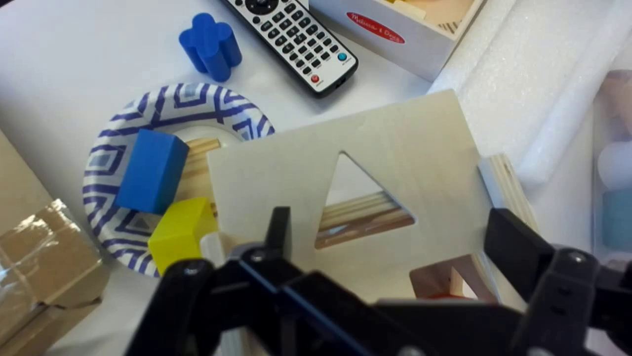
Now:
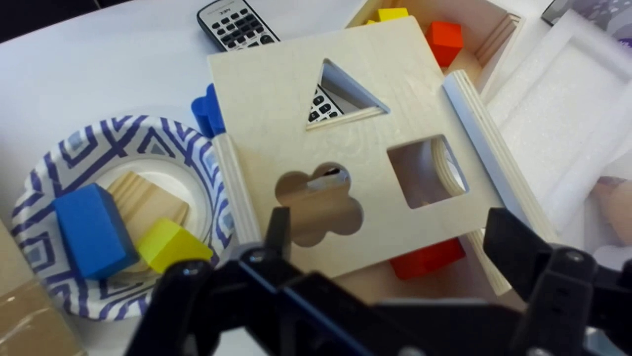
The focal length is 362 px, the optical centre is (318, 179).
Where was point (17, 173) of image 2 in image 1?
[35, 122]
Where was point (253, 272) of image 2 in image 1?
on the gripper
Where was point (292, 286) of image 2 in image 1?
on the gripper
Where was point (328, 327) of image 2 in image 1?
on the gripper
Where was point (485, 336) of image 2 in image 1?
on the gripper
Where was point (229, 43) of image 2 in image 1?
out of view
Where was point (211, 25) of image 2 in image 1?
out of view
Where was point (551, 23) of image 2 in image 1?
out of view
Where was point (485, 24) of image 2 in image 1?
out of view
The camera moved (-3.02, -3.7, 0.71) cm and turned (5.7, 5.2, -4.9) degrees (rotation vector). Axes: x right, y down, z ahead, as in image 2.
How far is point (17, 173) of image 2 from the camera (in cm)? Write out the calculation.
Same point in image 1: (35, 122)
Lens distortion: small
With the camera's turn undone = (35, 122) rotated by (-5.7, -5.2, 4.9) degrees = (-12, 129)
Shift in y = 129 - 173 = -44 px
Pixels from centre = 129 - 179 = -50 px
Depth = (focal length · move down - pixels from centre · move ahead) / shift = (362 · (-3.7) - (-50) · 0.71) / (-44) = (-1339.4 - (-35.5)) / (-44) = -1303.9 / (-44) = 29.6 cm
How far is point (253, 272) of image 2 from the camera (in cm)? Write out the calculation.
Same point in image 1: it moves with the camera, so can't triangulate
Depth ≈ 10.8 cm
